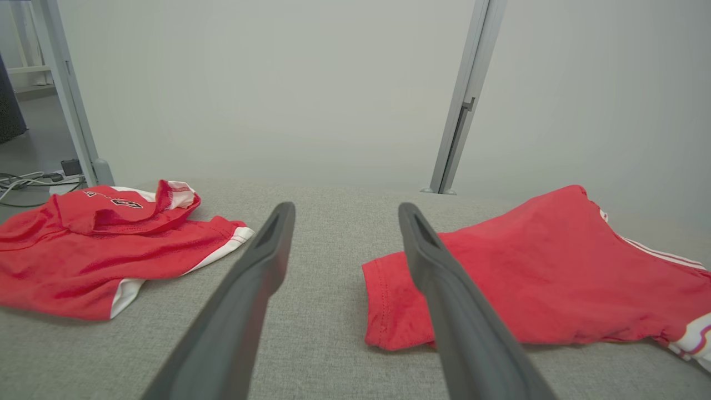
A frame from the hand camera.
Prompt: Please tell me the depth of the surface at (x=341, y=343) as seen from the camera. In centimeters, please.
Response: 21.7cm.

Prompt: Of the surface at (x=325, y=226) and the surface at (x=285, y=221), which is a longer way from the camera?
Response: The surface at (x=325, y=226).

Prompt: How far does the surface at (x=223, y=307) lie from the point of view of this shot? In centimeters, please.
Response: 6.3cm.

Prompt: In terms of distance from the camera, does the surface at (x=637, y=298) exceed the surface at (x=378, y=295)? Return a boolean.
Response: True

Prompt: distance camera the surface at (x=645, y=326)
In centimeters, please.
Response: 23.2cm.

Prompt: Estimate the real-world distance between the surface at (x=341, y=343) and the surface at (x=378, y=295). In centimeters, please.
Response: 4.8cm.

